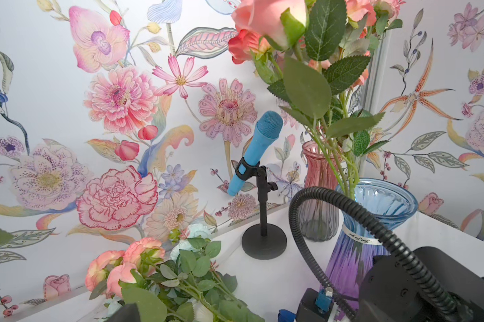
Suppose the blue microphone at pixel (270,122) stays put and the pink bud at pixel (126,149) is blown away from it. Would the pink bud at pixel (126,149) drift to the right in the photo?
No.
To guide a person at the camera from the pink bud at pixel (126,149) to the blue microphone at pixel (270,122), do I say go left or right?
Right.
